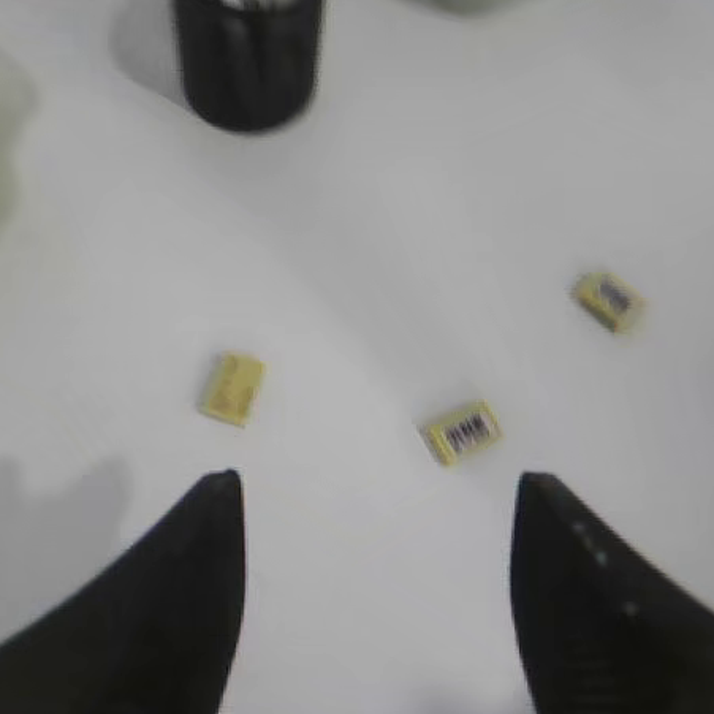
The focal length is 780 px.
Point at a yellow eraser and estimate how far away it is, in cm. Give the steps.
Pixel: (236, 380)
Opposite edges: (221, 420), (244, 354)
Size in pixels = sqrt((244 - 221)^2 + (420 - 354)^2) = 70 px
True size ≈ 3.3 cm
Distance from the camera = focal length * true size / size in pixels = 780 * 3.3 / 70 = 36.8 cm
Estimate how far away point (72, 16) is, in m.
0.451
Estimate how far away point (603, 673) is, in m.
0.081
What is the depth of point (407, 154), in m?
0.443
